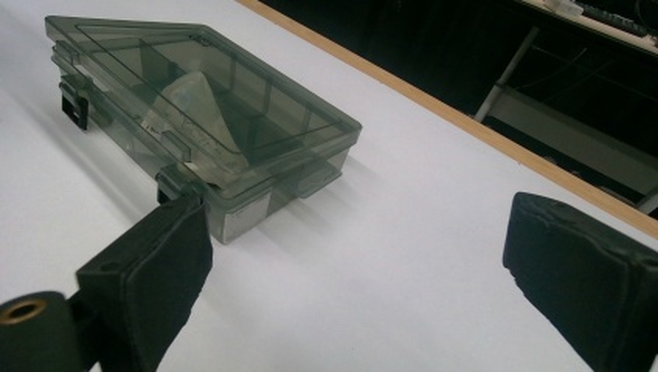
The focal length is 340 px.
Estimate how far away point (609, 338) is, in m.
0.063
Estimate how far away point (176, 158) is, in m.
0.190
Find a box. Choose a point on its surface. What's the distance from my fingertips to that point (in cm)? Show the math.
Where the fingertips would meet: at (354, 211), depth ≈ 11.2 cm
Box: at (218, 112), depth ≈ 25.5 cm
Forward = object depth - fingertip depth = 25.5 - 11.2 = 14.3 cm
Right of the fingertips ≈ -9.2 cm
Down from the fingertips ≈ -6.5 cm
Straight-line distance = √(forward² + right² + down²) = √(14.3² + (-9.2)² + (-6.5)²) = 18.2 cm
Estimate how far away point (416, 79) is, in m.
2.095
